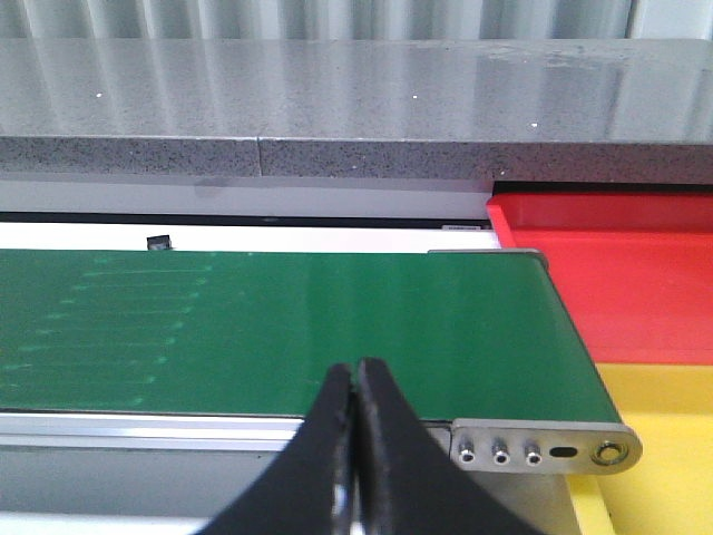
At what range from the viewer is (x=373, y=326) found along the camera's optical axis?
300 mm

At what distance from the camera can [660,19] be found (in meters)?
0.977

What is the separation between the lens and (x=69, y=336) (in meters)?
0.298

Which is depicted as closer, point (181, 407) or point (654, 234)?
point (181, 407)

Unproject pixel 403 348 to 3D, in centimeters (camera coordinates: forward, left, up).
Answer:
(28.4, -2.6, -4.8)

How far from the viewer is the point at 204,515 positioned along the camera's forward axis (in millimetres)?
280

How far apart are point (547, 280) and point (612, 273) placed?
0.171 meters

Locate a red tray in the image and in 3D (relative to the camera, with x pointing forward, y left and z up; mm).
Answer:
(624, 273), at (476, -234, -16)

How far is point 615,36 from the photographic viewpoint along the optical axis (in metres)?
1.016

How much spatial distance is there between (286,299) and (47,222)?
0.386 m

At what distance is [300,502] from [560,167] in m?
0.489

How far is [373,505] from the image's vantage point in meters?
0.077

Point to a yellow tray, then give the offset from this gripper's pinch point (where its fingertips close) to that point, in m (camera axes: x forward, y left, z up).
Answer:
(657,447), offset (0.193, -0.168, -0.076)

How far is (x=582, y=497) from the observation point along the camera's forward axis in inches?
9.85

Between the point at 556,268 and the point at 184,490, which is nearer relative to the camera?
the point at 184,490

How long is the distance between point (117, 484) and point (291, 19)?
96.5cm

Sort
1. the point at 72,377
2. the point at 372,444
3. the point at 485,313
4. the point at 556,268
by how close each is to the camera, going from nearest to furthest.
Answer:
1. the point at 372,444
2. the point at 72,377
3. the point at 485,313
4. the point at 556,268

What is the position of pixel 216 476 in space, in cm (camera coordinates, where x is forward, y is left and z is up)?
(26.3, 6.5, -10.5)

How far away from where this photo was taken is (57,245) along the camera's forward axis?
534 mm
